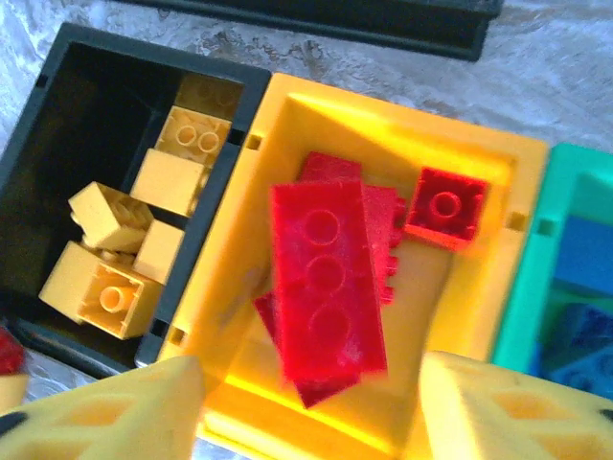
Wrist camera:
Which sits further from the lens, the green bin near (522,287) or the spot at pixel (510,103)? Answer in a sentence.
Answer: Comparing the spot at pixel (510,103) with the green bin near (522,287), the object at greater depth is the spot at pixel (510,103).
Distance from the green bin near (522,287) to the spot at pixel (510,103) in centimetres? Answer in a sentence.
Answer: Taking depth into account, the spot at pixel (510,103) and the green bin near (522,287) are 14.0 cm apart.
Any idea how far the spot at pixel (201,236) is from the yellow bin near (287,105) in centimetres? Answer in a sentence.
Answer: The straight-line distance between the spot at pixel (201,236) and the yellow bin near (287,105) is 7.0 cm.
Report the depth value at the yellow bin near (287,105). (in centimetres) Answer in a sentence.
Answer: The distance from the camera to the yellow bin near (287,105) is 16.8 cm.
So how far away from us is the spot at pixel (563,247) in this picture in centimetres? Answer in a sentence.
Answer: The depth of the spot at pixel (563,247) is 17.7 cm.
